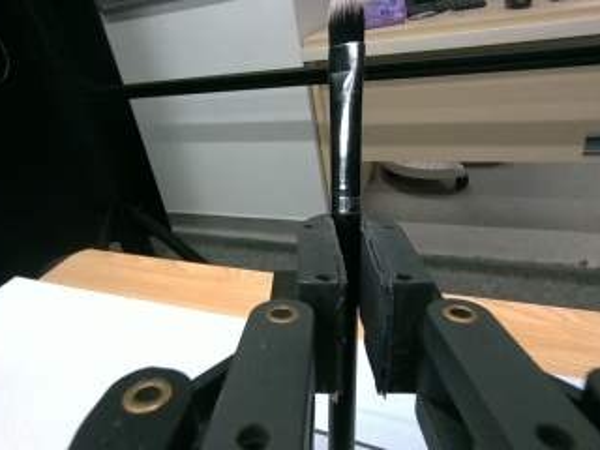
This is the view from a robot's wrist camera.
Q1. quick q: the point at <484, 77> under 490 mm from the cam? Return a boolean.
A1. false

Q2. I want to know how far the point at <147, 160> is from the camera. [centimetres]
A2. 146.6 cm

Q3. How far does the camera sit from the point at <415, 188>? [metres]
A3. 1.858 m

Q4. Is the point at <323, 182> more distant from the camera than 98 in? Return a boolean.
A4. false

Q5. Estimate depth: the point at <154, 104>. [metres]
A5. 1.569 m

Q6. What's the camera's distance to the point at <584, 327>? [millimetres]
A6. 350 mm

